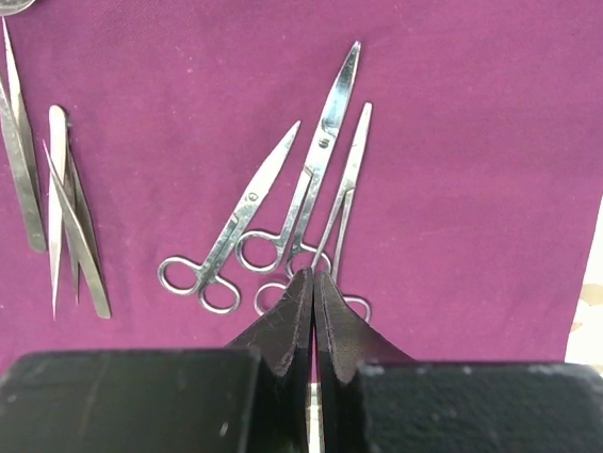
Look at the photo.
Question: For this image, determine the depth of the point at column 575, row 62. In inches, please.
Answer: roughly 6.7 inches

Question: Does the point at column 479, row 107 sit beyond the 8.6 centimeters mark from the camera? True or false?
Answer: true

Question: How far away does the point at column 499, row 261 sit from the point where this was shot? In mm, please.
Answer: roughly 224 millimeters

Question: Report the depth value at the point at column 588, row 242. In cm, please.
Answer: roughly 21.0 centimeters

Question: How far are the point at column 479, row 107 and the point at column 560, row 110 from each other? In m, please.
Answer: roughly 0.035 meters

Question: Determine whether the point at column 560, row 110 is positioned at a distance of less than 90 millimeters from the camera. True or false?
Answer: false

